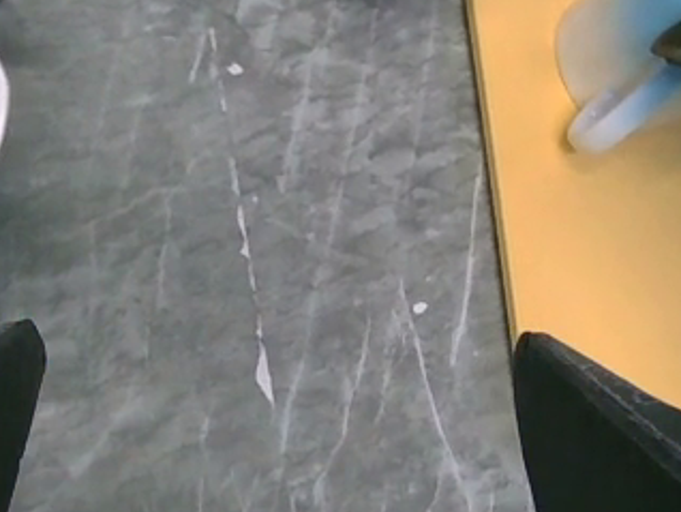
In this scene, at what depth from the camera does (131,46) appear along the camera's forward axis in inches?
14.22

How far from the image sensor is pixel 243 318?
364 mm

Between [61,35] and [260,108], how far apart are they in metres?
0.09

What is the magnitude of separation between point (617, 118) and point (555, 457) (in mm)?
344

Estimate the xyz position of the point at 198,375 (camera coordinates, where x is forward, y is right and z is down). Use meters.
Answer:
(0.350, -0.060, 0.050)

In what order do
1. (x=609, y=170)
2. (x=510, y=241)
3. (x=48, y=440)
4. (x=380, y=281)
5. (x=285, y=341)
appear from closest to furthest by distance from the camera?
(x=48, y=440), (x=285, y=341), (x=380, y=281), (x=510, y=241), (x=609, y=170)

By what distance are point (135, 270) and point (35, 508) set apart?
10.0cm

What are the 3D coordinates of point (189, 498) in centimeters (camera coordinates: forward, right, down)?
(33.9, -6.2, 9.8)

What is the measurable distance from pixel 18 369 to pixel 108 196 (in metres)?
0.22

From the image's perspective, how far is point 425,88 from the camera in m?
0.43

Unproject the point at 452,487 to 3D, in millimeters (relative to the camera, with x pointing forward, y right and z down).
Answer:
(399, 53, 109)

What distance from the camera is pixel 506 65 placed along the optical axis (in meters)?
0.46

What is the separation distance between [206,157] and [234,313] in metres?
0.07

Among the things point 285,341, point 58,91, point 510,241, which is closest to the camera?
point 58,91

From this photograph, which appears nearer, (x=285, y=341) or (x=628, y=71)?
(x=285, y=341)

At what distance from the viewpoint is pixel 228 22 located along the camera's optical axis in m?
0.39

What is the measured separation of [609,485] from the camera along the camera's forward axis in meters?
0.10

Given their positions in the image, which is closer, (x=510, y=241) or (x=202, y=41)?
(x=202, y=41)

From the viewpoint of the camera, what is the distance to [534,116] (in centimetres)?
46.1

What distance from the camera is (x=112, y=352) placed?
1.098ft

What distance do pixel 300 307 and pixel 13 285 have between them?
0.12 meters

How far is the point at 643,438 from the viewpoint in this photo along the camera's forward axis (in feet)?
0.31
